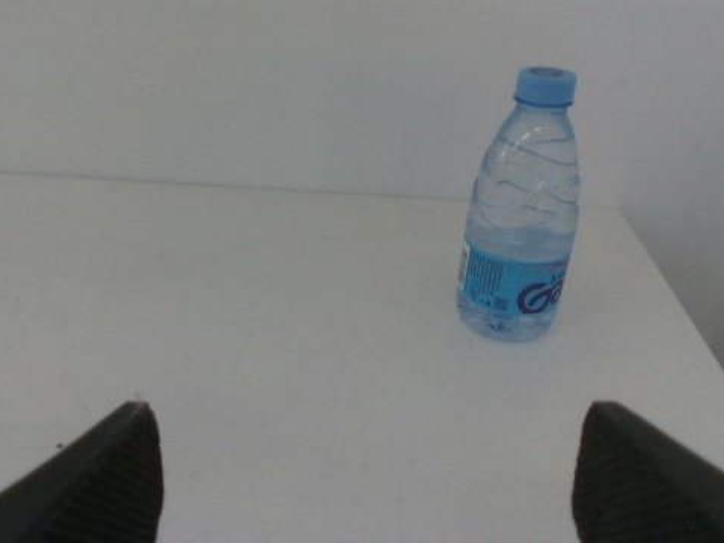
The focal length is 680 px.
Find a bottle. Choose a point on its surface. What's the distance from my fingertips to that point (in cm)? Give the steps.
Where the fingertips would meet: at (371, 451), depth ≈ 11.9 cm
Bottle: at (522, 216), depth ≈ 38.8 cm
Ahead = object depth - fingertip depth = 38.8 - 11.9 = 26.9 cm
Right of the fingertips ≈ 10.1 cm
Down from the fingertips ≈ -6.2 cm
Straight-line distance = √(ahead² + right² + down²) = √(26.9² + 10.1² + (-6.2)²) = 29.4 cm
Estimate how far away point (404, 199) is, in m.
0.630
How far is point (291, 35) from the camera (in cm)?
56.8
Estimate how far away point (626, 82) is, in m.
0.570
